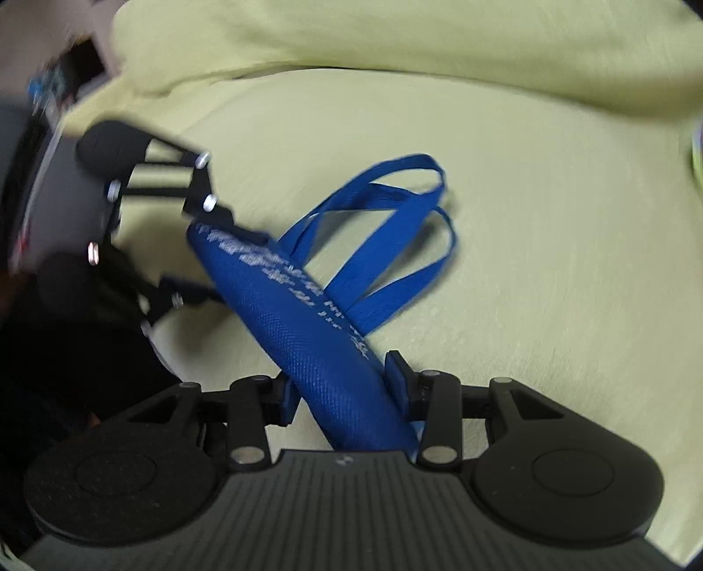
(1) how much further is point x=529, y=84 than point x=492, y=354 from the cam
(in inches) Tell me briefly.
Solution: 6.5 inches behind.
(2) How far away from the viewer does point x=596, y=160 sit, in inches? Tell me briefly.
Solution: Somewhere near 13.0 inches.
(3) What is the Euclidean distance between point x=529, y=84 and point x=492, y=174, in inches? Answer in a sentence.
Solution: It comes to 9.2 inches.
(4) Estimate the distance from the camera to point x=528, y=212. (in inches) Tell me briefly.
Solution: Roughly 11.6 inches from the viewpoint.
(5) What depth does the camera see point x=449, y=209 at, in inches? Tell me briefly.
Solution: 12.2 inches, roughly.
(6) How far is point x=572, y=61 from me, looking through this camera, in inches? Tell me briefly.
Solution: 12.1 inches.
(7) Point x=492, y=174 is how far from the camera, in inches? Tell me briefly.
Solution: About 13.2 inches from the camera.
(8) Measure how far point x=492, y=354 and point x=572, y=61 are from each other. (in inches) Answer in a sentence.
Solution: The distance is about 17.7 inches.
